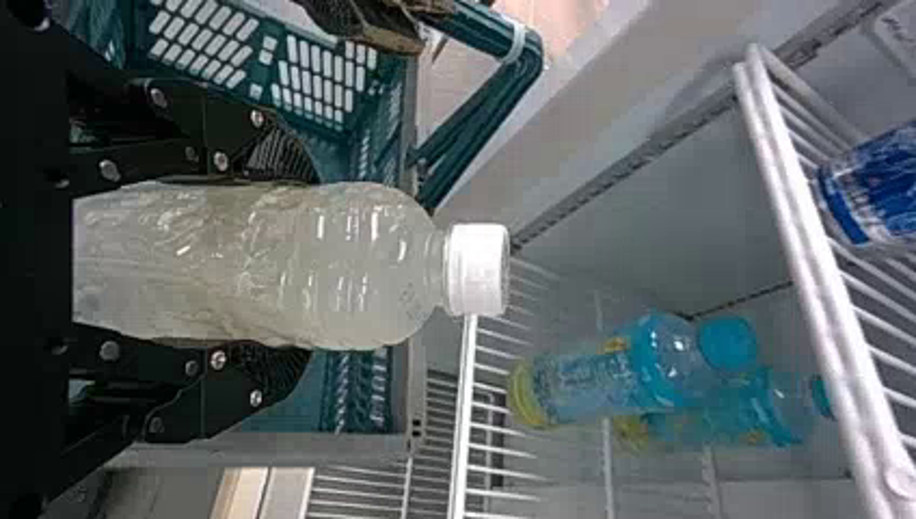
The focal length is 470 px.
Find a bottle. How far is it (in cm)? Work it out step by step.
Position in the image: (355, 264)
Opposite edges: (290, 187), (290, 344)
Apparent size = 344 - 187 = 157 px
Actual size ≈ 5.1 cm
Depth = focal length · actual size / apparent size = 470 · 5.1 / 157 = 15.3 cm
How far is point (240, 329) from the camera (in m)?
0.149
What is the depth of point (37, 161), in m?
0.084
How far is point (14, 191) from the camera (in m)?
0.081
